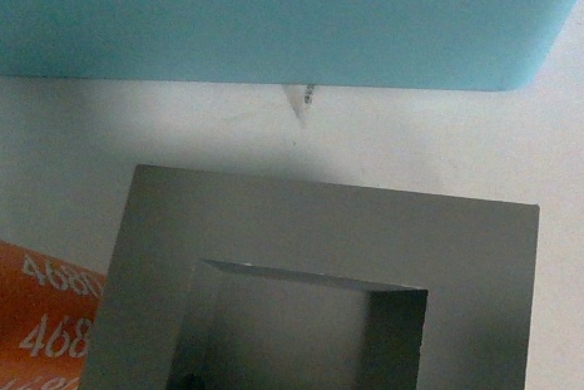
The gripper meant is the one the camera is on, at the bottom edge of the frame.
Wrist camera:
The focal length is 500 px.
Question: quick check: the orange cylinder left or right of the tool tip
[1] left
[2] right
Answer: 1

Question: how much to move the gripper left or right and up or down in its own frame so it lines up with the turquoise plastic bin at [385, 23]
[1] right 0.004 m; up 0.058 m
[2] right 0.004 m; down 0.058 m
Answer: 1

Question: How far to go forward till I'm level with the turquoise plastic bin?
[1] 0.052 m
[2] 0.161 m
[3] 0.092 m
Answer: 3

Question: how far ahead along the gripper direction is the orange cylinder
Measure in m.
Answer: 0.027 m

